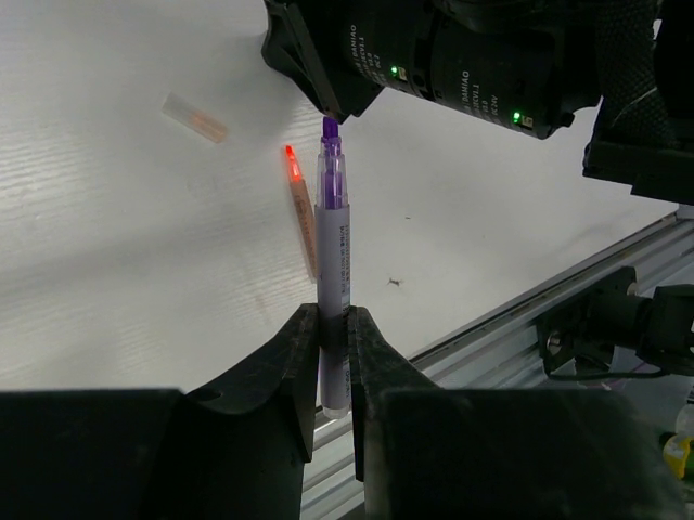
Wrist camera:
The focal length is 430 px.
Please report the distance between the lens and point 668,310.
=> 426 mm
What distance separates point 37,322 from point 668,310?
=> 537 mm
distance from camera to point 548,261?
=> 483 mm
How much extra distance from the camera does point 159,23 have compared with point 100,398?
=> 225 mm
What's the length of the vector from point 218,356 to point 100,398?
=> 281 mm
